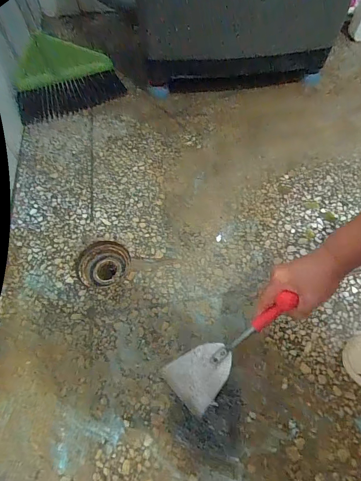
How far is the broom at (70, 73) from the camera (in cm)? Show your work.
Endpoints: (14, 85), (124, 86)
Physical size ≈ 29.1 cm
Size in the image = sqrt((124 - 14)^2 + (86 - 85)^2) = 110 px
Focal length ≈ 310 px
Depth = focal length * physical size / size in the image = 310 * 29.1 / 110 = 82.0 cm
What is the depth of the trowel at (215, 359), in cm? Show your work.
Endpoints: (179, 399), (289, 290)
Physical size ≈ 22.9 cm
Size in the image = sqrt((289 - 179)^2 + (399 - 290)^2) = 155 px
Depth = focal length * physical size / size in the image = 310 * 22.9 / 155 = 45.8 cm
